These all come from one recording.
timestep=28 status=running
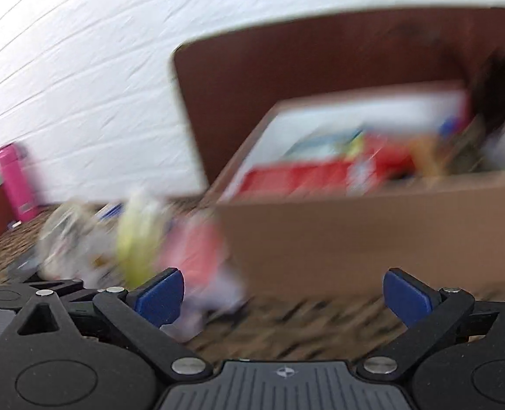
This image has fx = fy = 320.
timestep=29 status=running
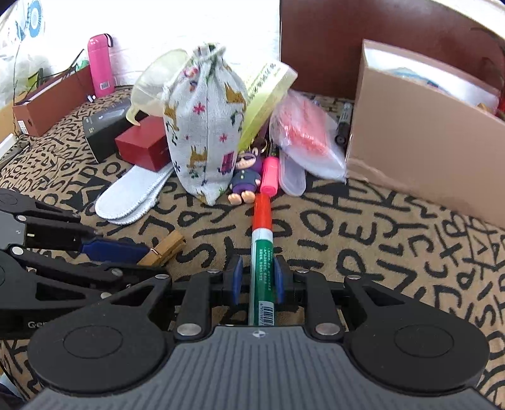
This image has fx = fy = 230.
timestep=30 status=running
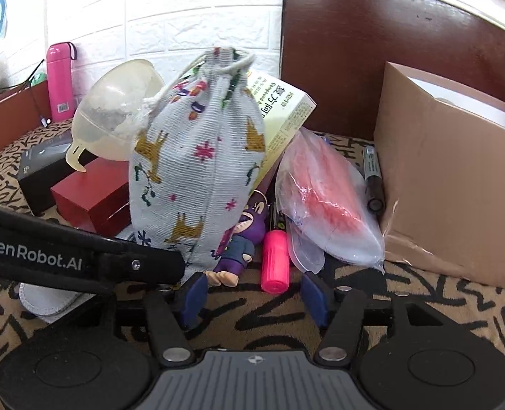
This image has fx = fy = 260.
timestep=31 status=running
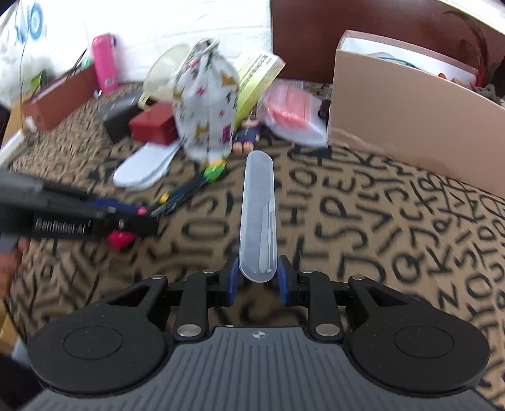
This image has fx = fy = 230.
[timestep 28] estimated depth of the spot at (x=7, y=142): 69.2 cm
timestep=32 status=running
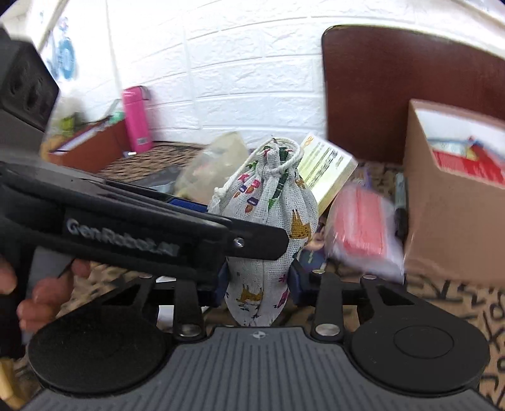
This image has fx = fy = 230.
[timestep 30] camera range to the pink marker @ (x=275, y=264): 15.8 cm
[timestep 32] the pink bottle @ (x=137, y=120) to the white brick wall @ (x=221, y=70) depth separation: 11.4 cm
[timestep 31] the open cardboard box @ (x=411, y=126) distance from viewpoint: 21.0 cm
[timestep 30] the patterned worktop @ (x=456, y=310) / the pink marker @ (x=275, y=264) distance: 13.3 cm
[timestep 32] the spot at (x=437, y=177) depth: 13.8 cm
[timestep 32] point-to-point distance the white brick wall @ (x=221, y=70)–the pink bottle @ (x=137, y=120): 29.3 cm
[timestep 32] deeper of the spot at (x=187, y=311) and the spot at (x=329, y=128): The spot at (x=329, y=128)
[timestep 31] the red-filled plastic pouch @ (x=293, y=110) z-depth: 25.3 cm
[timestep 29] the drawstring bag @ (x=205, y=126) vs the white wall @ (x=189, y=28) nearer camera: The drawstring bag
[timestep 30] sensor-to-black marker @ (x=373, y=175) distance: 21.1 cm
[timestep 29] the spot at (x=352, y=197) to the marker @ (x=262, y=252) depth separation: 6.0 cm
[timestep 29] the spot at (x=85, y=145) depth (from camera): 31.7 cm
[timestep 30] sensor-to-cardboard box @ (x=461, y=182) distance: 12.0 cm
